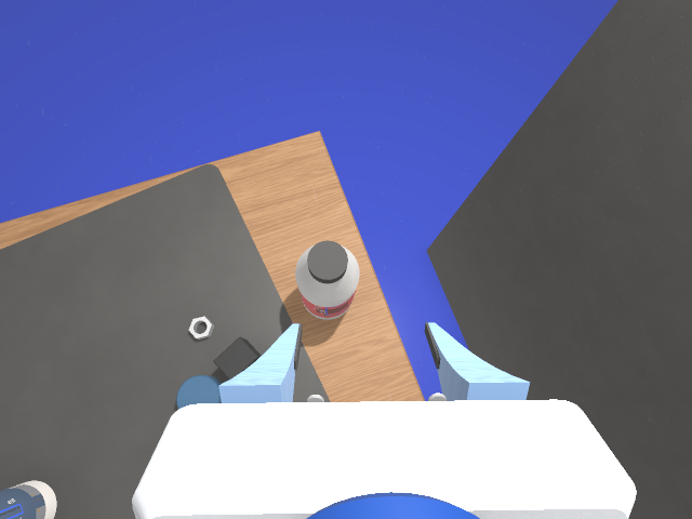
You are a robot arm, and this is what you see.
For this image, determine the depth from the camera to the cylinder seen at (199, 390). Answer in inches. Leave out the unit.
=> 14.7
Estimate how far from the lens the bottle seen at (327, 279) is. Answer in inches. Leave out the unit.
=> 12.0
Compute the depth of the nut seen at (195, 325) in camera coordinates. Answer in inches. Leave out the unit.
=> 16.1
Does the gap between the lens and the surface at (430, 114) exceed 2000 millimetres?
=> No
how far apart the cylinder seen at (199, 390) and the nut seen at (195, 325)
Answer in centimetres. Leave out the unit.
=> 6.5
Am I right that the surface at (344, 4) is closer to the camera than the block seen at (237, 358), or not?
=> No
